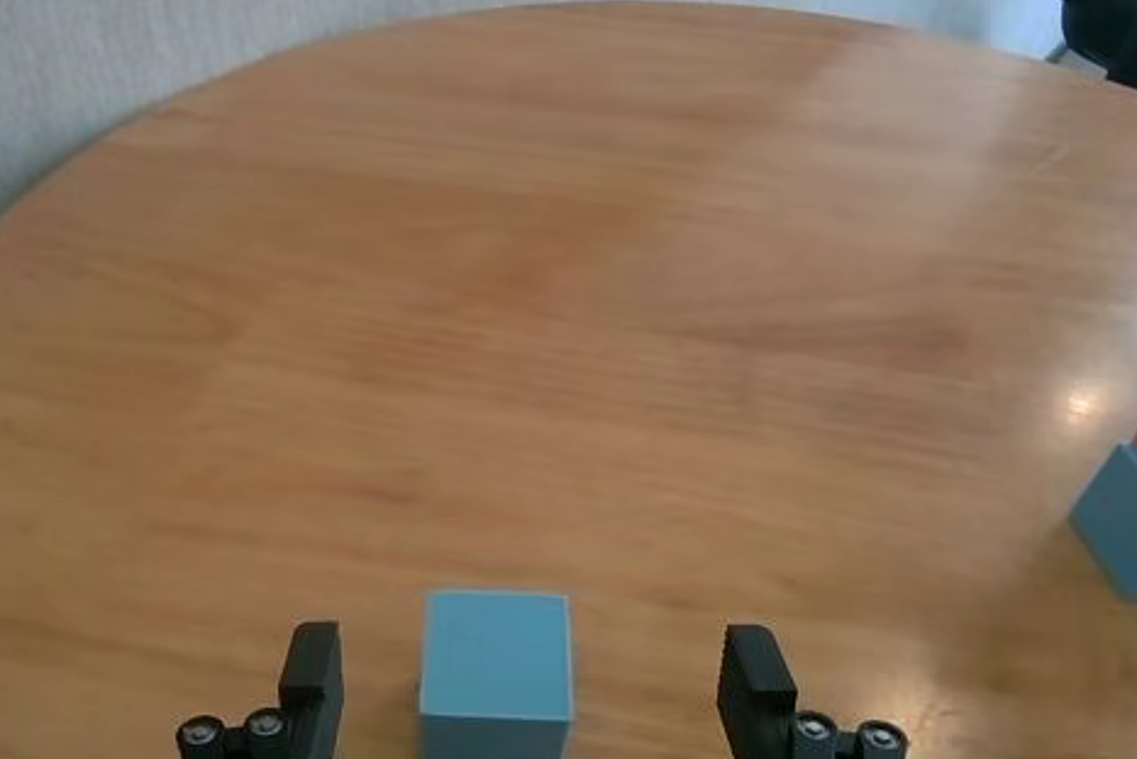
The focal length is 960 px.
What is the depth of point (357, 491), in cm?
26.9
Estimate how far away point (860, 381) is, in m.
0.308
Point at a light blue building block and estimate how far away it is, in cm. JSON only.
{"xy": [496, 691], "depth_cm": 19.1}
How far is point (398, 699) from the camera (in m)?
0.222
